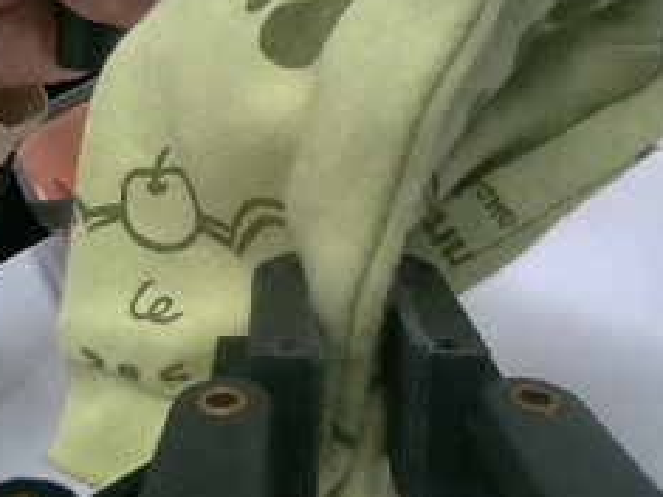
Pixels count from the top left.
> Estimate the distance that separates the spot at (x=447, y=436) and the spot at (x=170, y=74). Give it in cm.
Around 7.8 centimetres
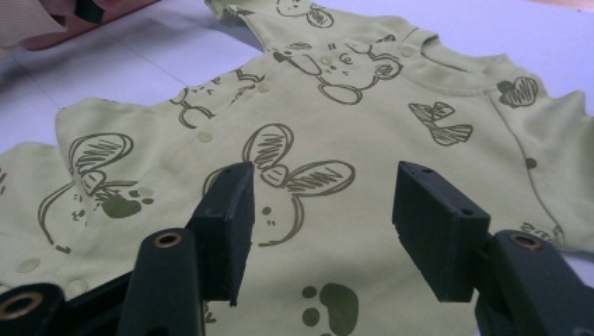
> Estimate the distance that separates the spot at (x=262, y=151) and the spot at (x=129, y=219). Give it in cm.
Around 8.9 centimetres
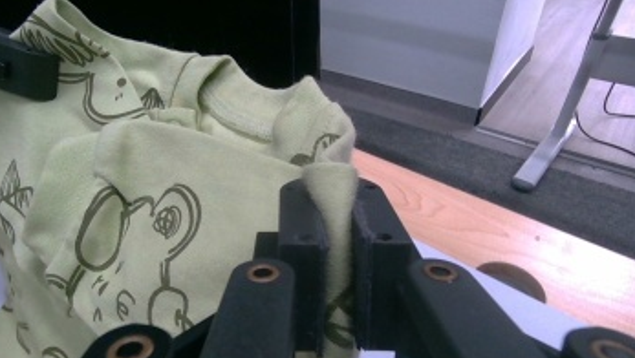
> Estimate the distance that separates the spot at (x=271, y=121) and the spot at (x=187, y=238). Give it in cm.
Around 6.9 centimetres
